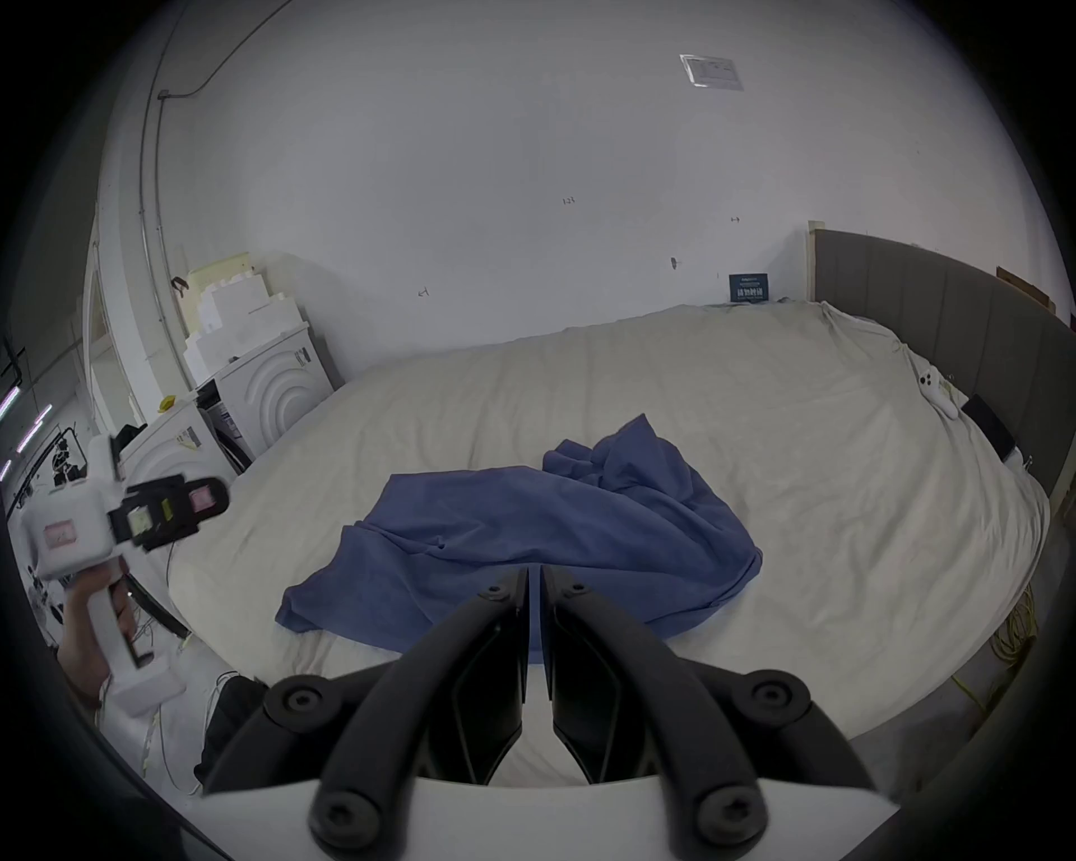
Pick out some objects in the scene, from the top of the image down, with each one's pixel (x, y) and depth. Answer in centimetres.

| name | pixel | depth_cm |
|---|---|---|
| black rectangular object | [747, 287] | 99.2 |
| blue cloth | [633, 522] | 30.4 |

